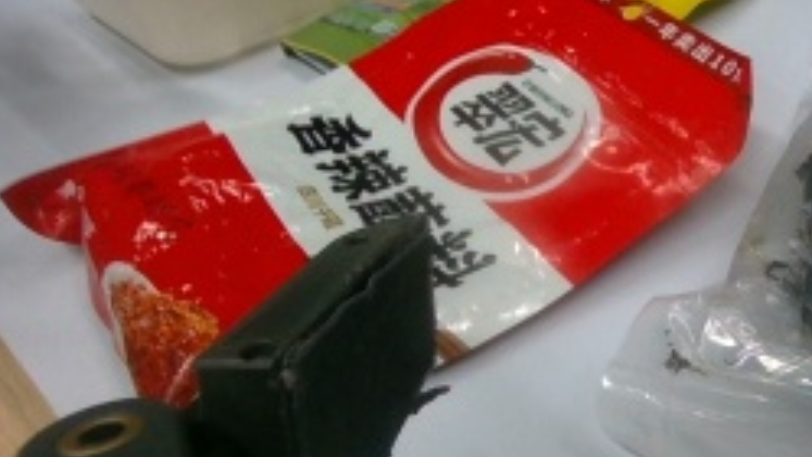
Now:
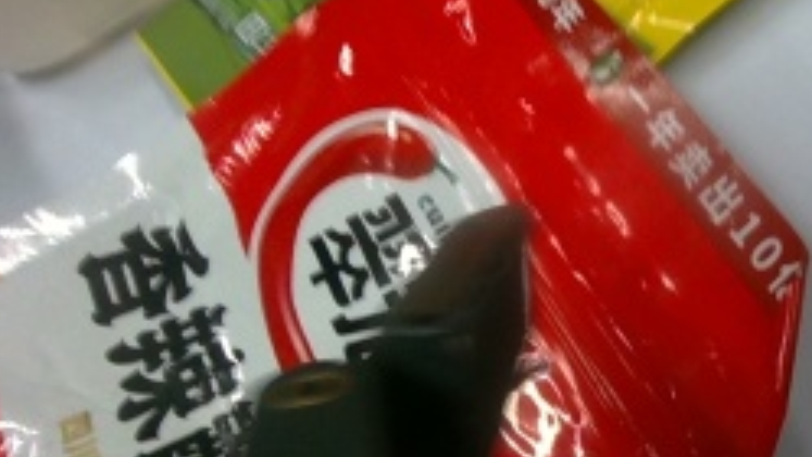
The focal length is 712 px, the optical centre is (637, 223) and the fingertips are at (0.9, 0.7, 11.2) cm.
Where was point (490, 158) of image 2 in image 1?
[565, 59]
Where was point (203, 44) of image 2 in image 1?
[342, 38]
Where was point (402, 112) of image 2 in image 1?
[508, 45]
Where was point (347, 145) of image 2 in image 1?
[471, 64]
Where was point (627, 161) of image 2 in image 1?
[648, 47]
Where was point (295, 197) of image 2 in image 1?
[435, 91]
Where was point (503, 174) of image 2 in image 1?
[574, 64]
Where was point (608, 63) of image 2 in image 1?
[631, 10]
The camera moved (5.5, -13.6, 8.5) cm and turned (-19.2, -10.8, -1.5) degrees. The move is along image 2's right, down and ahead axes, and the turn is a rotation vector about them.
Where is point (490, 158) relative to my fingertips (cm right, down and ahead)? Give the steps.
Match in image 1: (565, 59)
Lens distortion: small
With the camera's turn undone = (565, 59) rotated by (19.2, 10.8, 1.5) degrees = (709, -226)
Shift in y = -226 − 158 = -384 px
Pixels from centre = -226 − 223 = -449 px
Depth = (focal length × move down − pixels from centre × move ahead) / shift = (712 × (-13.6) − (-449) × 8.5) / (-384) = (-9683.2 − (-3816.5)) / (-384) = -5866.7 / (-384) = 15.3 cm
Right of the camera = (x − centre x) × depth / focal length = (490 − 637) × 15.3 / 712 = -3.2 cm
Down from the camera = (y − centre y) × depth / focal length = (158 − 223) × 15.3 / 712 = -1.4 cm
From the fingertips = (right, down, depth) − fingertips = (-3.2, -1.4, 15.3) − (0.9, 0.7, 11.2) = (-4.1, -2.1, 4.1) cm
Between the fingers? no
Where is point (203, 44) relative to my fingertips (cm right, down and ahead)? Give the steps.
Match in image 1: (342, 38)
Lens distortion: small
With the camera's turn undone = (342, 38) rotated by (19.2, 10.8, 1.5) degrees = (466, -238)
Shift in y = -238 − 44 = -282 px
Pixels from centre = -238 − 223 = -461 px
Depth = (focal length × move down − pixels from centre × move ahead) / shift = (712 × (-13.6) − (-461) × 8.5) / (-282) = (-9683.2 − (-3918.5)) / (-282) = -5764.7 / (-282) = 20.4 cm
Right of the camera ≈ -12.6 cm
Down from the camera ≈ -5.2 cm
From the fingertips = (right, down, depth) − fingertips = (-12.6, -5.2, 20.4) − (0.9, 0.7, 11.2) = (-13.5, -5.9, 9.2) cm
Between the fingers? no
